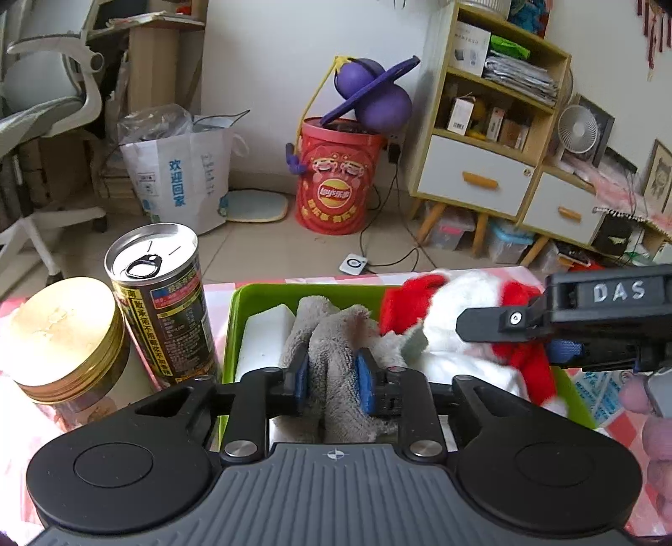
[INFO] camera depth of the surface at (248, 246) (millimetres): 925
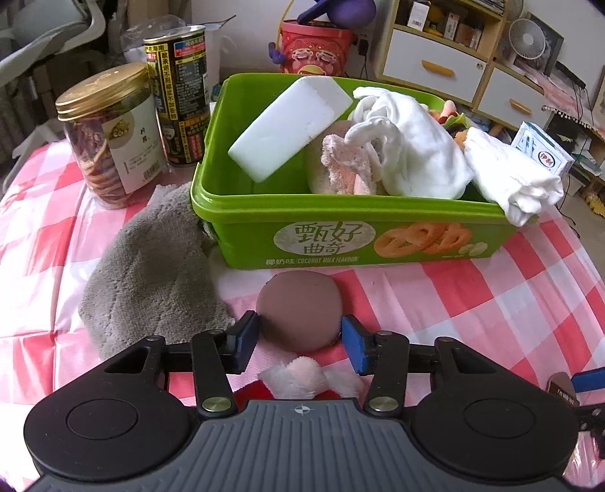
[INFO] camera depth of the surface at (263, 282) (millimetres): 181
